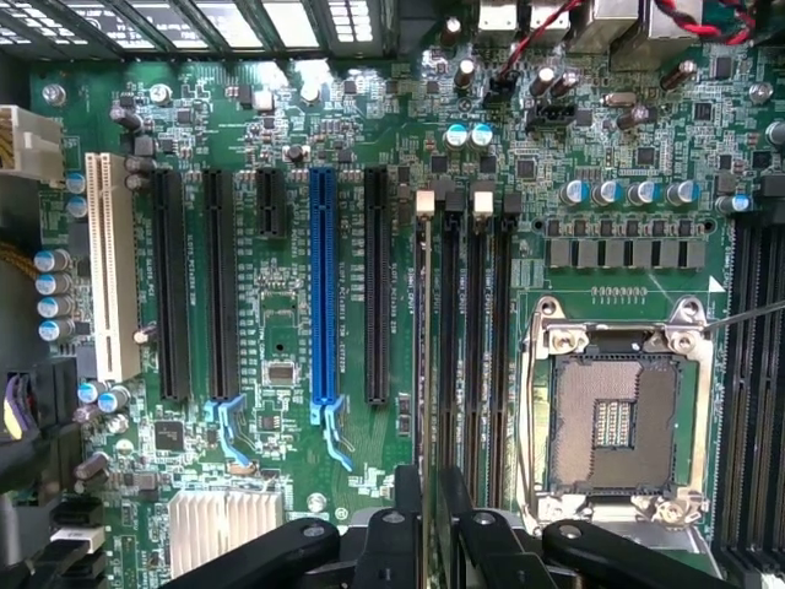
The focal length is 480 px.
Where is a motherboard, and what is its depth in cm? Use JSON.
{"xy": [334, 273], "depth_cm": 18.6}
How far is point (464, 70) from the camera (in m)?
0.17
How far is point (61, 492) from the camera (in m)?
0.20
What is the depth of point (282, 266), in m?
0.19
